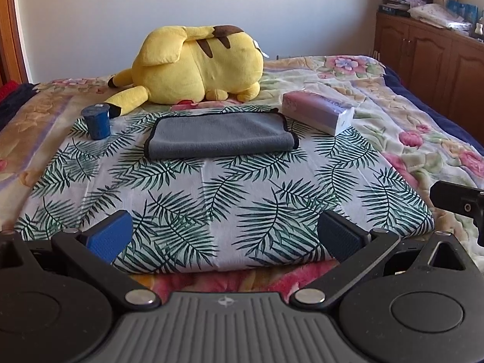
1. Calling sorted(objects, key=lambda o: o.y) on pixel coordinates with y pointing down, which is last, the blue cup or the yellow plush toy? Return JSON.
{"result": "the blue cup"}
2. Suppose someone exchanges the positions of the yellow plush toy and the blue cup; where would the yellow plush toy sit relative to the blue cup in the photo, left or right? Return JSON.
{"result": "left"}
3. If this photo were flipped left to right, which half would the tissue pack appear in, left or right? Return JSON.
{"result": "left"}
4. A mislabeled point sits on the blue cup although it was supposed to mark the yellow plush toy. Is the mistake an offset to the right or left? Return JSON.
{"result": "left"}
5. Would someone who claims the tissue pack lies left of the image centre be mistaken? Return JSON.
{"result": "yes"}
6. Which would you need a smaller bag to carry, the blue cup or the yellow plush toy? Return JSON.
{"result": "the blue cup"}
